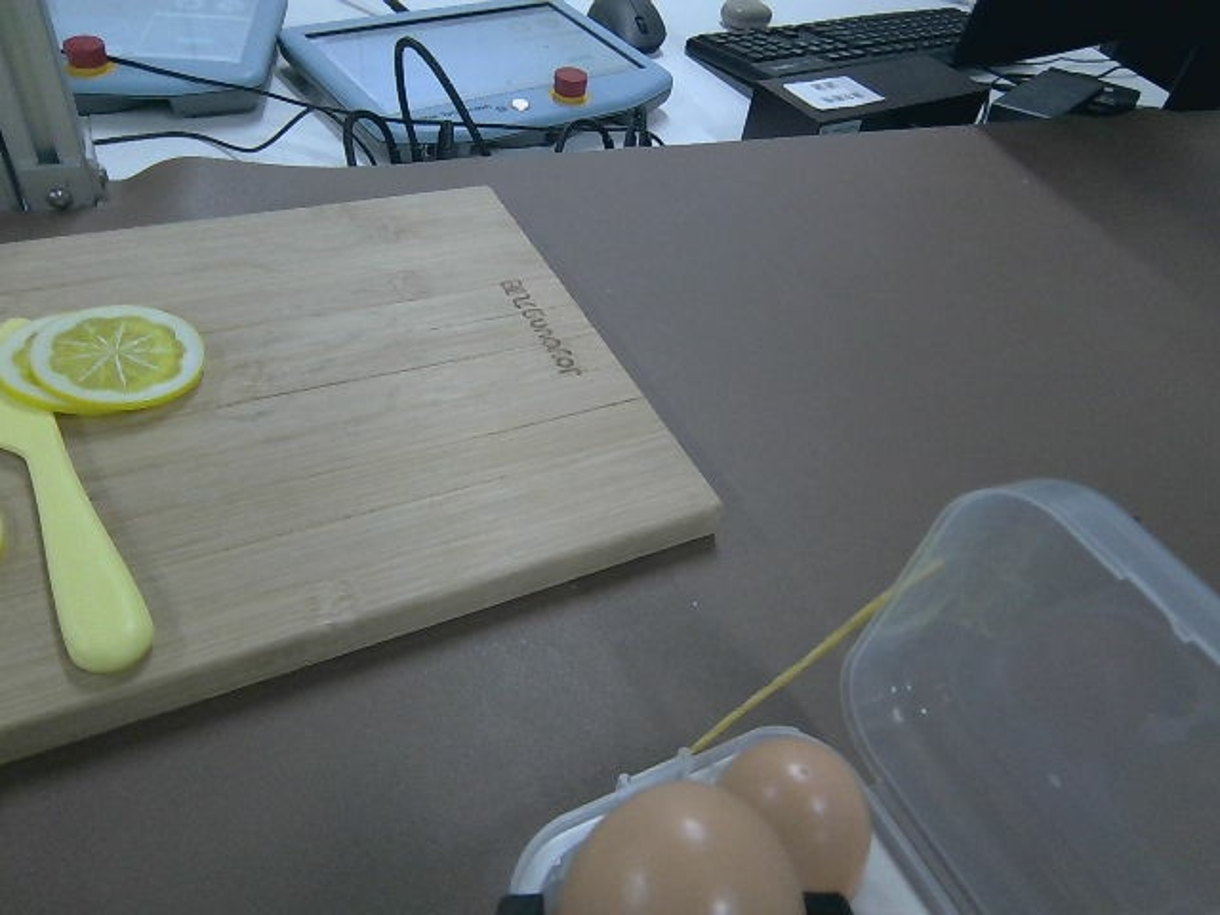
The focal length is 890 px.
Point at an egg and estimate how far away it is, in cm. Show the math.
Position in the image: (683, 847)
Edges: (578, 848), (782, 848)
Apparent span = 782 - 578 = 204 px
True span: about 3.6 cm
Distance = focal length * true span / apparent span = 890 * 3.6 / 204 = 15.7 cm
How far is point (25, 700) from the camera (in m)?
0.24
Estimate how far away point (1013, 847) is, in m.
0.26
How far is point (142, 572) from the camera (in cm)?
27.5
